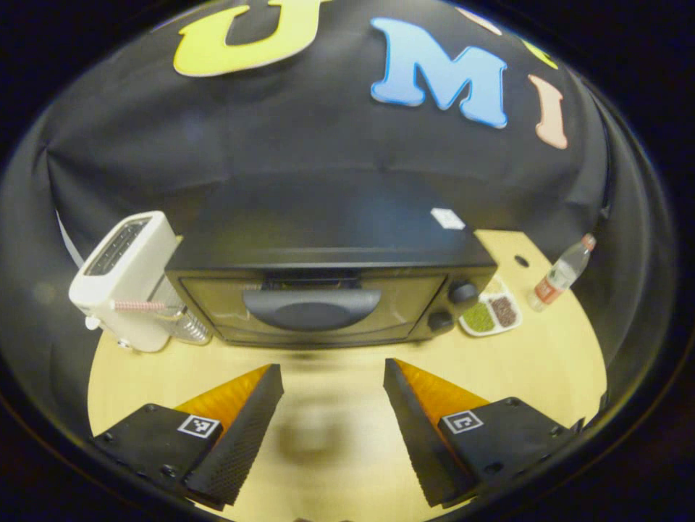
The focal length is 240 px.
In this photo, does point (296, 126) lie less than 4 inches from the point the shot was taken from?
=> No
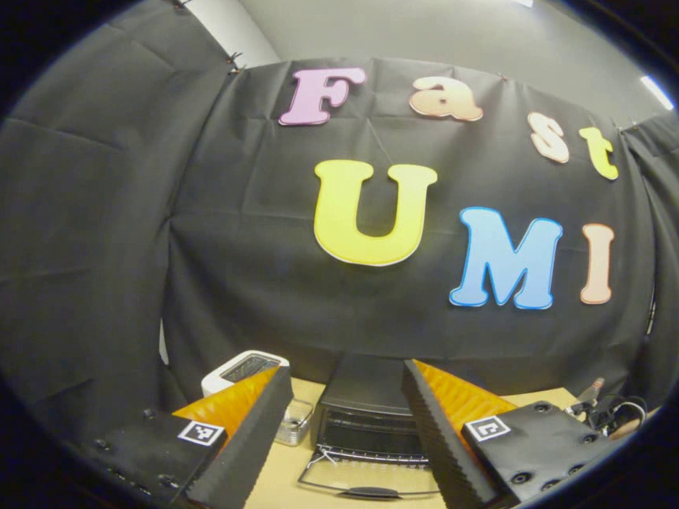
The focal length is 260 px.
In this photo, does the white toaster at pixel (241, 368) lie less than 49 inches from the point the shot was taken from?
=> Yes
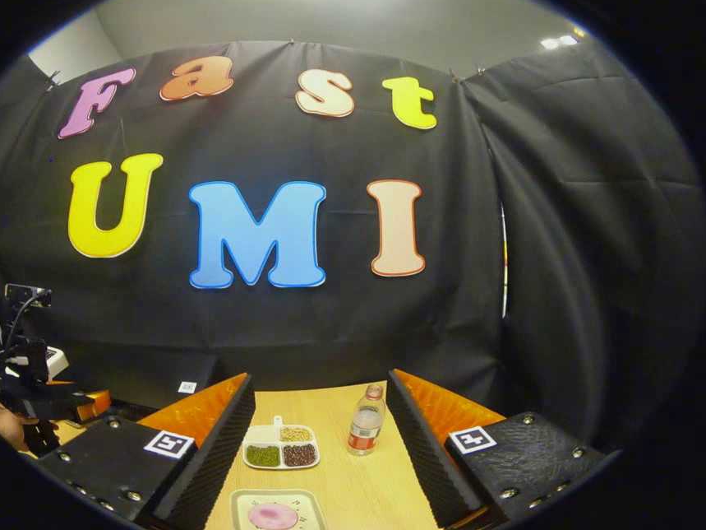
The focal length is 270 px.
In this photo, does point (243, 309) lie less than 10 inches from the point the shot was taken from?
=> No
